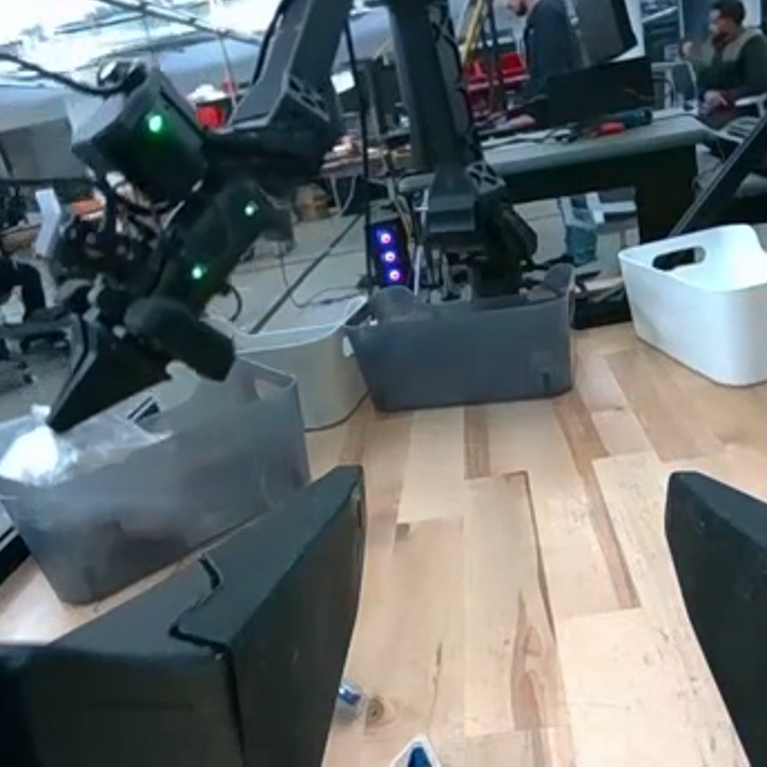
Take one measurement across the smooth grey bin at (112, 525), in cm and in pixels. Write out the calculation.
Physical size: about 16.4 cm
Edge pixels: (28, 545), (300, 415)
Size in the image = sqrt((300 - 28)^2 + (545 - 415)^2) = 301 px
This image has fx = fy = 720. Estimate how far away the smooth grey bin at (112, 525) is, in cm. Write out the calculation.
Distance = focal length * physical size / size in the image = 720 * 16.4 / 301 = 39.2 cm
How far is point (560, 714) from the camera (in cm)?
25.6
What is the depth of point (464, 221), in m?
0.609
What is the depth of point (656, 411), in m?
0.422
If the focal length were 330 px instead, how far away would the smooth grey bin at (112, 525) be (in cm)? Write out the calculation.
Distance = focal length * physical size / size in the image = 330 * 16.4 / 301 = 18.0 cm
